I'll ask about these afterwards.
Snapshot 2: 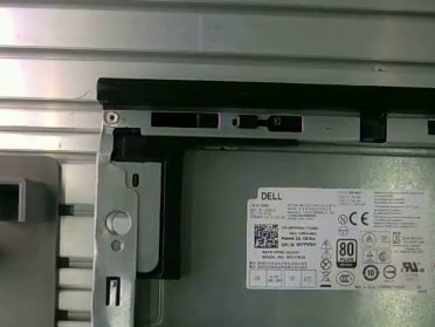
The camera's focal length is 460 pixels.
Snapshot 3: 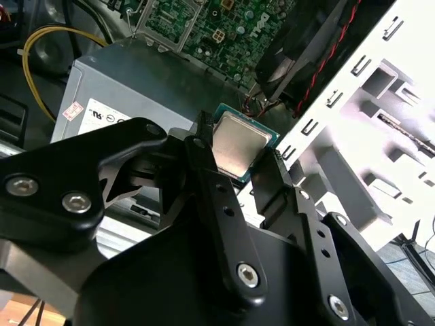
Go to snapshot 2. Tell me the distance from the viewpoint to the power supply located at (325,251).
7.7 inches.
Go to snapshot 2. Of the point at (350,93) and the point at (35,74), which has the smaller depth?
The point at (350,93).
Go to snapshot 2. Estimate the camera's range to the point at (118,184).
7.1 inches.
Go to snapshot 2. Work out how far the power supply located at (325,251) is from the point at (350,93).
2.6 inches.
